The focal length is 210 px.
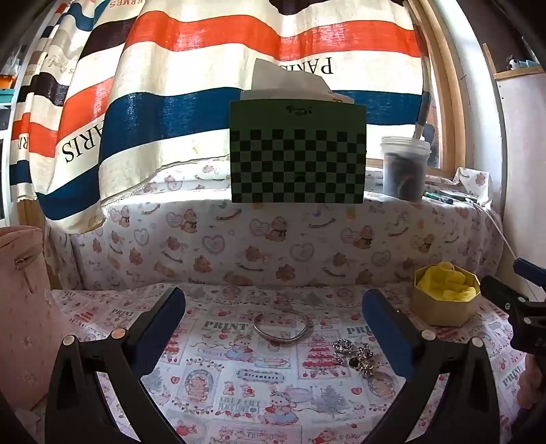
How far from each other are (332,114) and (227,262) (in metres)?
0.26

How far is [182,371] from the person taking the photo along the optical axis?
160 millimetres

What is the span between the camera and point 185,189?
388mm

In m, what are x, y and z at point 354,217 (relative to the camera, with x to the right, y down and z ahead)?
(0.120, -0.015, 0.288)

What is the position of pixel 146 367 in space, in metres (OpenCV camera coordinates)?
(-0.049, 0.054, 0.057)

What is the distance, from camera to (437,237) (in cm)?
28.7

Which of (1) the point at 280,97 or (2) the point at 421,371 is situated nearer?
(2) the point at 421,371

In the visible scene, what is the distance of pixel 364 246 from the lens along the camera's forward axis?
301mm

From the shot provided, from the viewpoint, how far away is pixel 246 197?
26.3cm

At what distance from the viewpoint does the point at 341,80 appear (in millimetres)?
285

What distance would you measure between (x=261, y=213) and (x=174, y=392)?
0.24m

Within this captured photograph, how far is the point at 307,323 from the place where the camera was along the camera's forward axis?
0.797 feet

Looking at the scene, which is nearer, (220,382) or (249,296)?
(220,382)

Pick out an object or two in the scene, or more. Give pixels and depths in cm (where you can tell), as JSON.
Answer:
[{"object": "green checkered tissue box", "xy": [298, 153], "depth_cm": 24.2}, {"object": "silver bangle", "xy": [282, 326]}, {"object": "lidded plastic jar", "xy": [405, 167], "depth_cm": 28.1}, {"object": "pink bag", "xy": [20, 307]}, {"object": "striped towel", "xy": [170, 102], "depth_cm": 23.1}, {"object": "gold octagonal box", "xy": [442, 304], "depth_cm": 18.9}]

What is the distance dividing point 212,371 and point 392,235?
308mm

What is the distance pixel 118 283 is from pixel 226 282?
24.3cm

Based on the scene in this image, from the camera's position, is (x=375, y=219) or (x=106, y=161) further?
(x=375, y=219)

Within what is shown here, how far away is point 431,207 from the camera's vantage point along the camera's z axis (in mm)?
274
